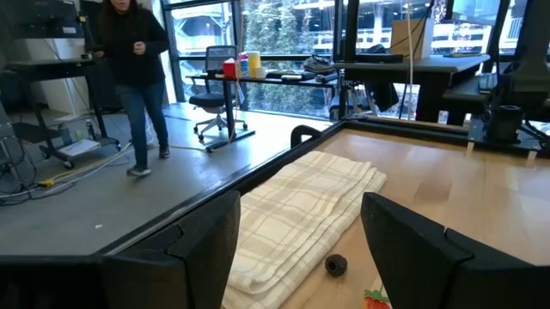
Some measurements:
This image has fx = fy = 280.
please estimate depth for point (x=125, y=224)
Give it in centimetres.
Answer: 177.0 cm
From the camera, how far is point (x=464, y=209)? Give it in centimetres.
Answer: 41.1 cm
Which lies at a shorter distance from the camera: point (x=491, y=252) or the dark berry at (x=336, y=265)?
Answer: point (x=491, y=252)
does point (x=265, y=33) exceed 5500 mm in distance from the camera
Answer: no
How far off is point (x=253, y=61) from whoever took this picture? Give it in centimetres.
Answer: 252.7 cm
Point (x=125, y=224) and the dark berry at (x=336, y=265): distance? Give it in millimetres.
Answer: 1829 mm
